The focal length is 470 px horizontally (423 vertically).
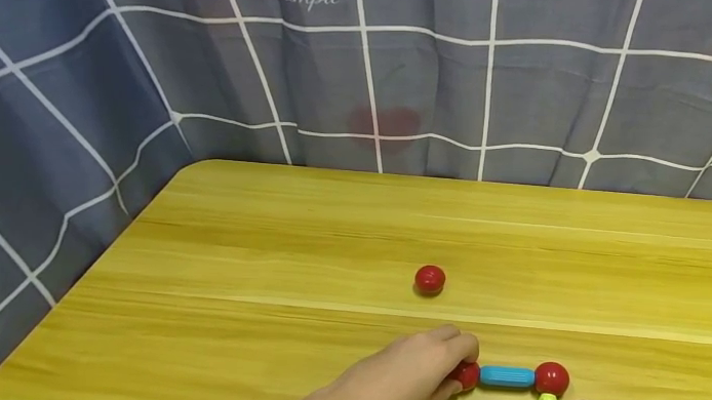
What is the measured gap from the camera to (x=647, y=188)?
2.015 ft

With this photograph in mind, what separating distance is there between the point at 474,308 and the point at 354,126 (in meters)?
0.321

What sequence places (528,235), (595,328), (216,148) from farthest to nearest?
1. (216,148)
2. (528,235)
3. (595,328)

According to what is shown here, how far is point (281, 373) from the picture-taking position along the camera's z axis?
1.619ft

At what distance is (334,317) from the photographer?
0.534 m

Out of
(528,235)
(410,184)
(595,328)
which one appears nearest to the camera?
(595,328)

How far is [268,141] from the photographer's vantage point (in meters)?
0.762

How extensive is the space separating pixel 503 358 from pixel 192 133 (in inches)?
22.48

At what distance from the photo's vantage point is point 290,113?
2.267ft

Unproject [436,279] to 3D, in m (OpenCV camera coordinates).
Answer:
(0.089, 0.099, 0.527)

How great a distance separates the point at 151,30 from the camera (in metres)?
0.681

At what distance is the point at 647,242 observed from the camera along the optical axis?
55.1cm

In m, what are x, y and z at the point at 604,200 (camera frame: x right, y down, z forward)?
(0.351, 0.000, 0.619)

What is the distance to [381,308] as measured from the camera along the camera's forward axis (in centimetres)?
53.4

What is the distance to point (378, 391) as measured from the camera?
1.150ft

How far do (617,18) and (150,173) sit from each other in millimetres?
629

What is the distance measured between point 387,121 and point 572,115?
0.817ft

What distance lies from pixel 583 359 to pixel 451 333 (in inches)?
6.55

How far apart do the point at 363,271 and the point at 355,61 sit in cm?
28.1

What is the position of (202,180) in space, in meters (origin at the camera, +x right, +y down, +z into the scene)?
(-0.208, -0.031, 0.747)

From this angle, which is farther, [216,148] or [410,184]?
[216,148]

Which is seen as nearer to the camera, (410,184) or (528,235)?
(528,235)

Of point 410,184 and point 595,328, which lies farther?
point 410,184
